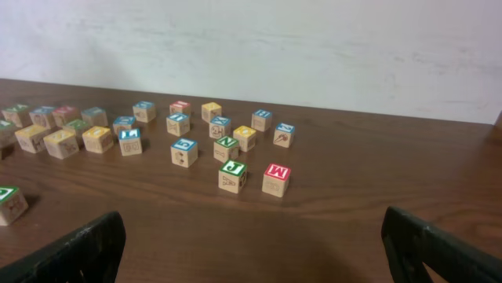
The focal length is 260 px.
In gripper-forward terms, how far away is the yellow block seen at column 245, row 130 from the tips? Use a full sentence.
The along-axis distance from the fingertips to the yellow block seen at column 245, row 130 works out to 0.330 meters.
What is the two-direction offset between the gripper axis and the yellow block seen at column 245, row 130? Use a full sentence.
Move the gripper 0.008 meters to the left and 0.095 meters down.
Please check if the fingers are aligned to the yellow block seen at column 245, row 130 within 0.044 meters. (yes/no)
no
